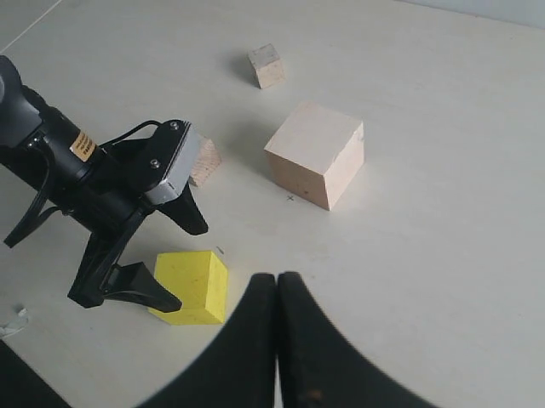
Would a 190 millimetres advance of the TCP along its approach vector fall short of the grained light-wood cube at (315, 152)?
yep
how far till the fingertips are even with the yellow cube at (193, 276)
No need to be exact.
Close to 262 millimetres.
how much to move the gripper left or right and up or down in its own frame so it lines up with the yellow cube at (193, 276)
You'd move 76 millimetres to the left and 156 millimetres down.
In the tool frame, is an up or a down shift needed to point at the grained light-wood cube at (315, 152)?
It's down in the gripper's frame.
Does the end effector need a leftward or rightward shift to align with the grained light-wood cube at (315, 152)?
Should be right.
